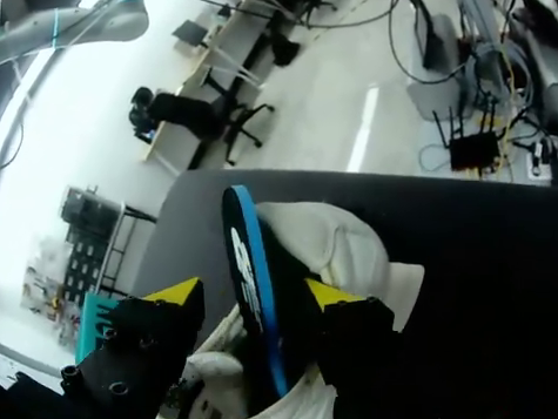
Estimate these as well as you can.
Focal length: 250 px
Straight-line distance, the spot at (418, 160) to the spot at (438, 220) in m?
They're about 0.84 meters apart.
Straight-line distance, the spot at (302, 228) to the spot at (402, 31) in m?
They're about 1.85 meters apart.
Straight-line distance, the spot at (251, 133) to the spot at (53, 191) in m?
They're about 2.35 meters apart.
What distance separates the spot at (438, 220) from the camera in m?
Approximately 0.16 meters.
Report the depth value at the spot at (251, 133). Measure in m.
Looks like 2.23 meters.
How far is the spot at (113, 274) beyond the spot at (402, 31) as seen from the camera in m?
Roughly 1.27 meters.
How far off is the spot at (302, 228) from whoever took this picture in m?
Around 0.12 meters.
